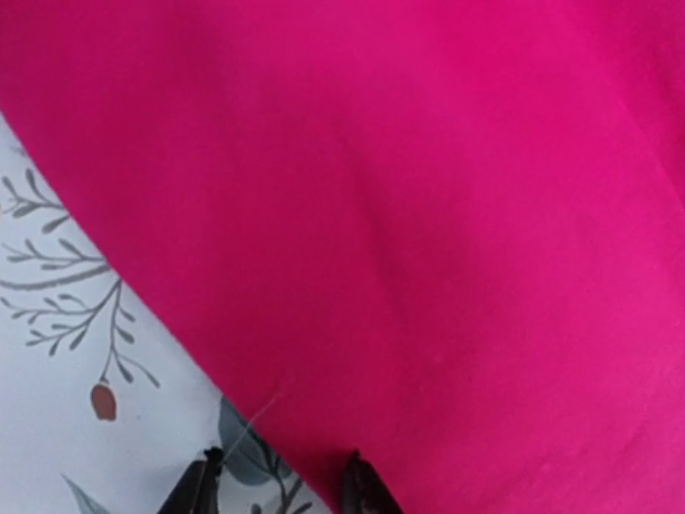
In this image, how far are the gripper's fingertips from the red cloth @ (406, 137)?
Roughly 71 millimetres.
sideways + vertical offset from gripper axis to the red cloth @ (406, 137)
Right: 22 millimetres, then up: 64 millimetres.
